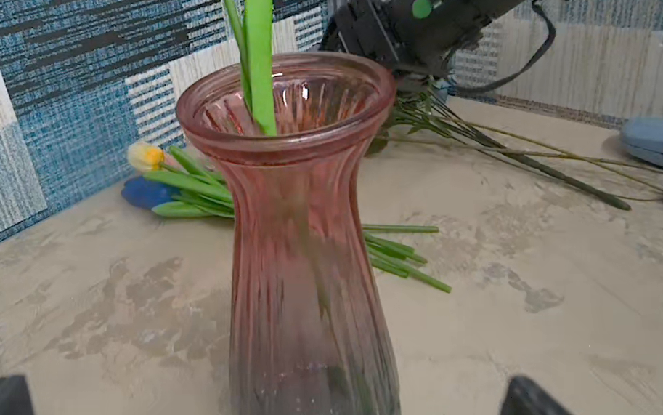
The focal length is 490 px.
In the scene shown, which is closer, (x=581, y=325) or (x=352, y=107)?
(x=352, y=107)

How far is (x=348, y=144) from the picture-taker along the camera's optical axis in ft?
0.633

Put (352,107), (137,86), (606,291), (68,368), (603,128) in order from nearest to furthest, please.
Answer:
(352,107) → (68,368) → (606,291) → (137,86) → (603,128)

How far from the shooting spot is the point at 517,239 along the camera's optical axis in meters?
0.477

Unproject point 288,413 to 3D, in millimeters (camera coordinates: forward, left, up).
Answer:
(270, 25, -97)

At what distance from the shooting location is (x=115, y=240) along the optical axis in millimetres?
501

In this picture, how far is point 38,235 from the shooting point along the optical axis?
51.6 cm

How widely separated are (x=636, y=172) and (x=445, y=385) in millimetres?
342

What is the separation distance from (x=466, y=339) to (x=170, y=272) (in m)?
0.260

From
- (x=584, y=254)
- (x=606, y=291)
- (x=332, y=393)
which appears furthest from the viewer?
(x=584, y=254)

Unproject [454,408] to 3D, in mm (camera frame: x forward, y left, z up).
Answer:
(347, -74, -115)

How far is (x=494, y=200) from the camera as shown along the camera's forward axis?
0.528 metres

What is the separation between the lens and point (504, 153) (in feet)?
1.921

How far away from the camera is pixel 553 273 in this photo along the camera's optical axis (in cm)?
44.2

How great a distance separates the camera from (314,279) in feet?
0.773

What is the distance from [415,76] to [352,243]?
194 mm

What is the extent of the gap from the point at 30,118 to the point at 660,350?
61.8 centimetres

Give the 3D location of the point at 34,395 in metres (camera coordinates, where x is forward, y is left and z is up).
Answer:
(0.357, 0.220, -0.128)

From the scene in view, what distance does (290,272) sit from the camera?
0.232m

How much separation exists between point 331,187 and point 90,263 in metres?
0.363

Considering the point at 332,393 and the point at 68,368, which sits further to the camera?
the point at 68,368

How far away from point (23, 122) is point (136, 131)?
148 millimetres

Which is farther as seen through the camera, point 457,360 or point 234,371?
point 457,360
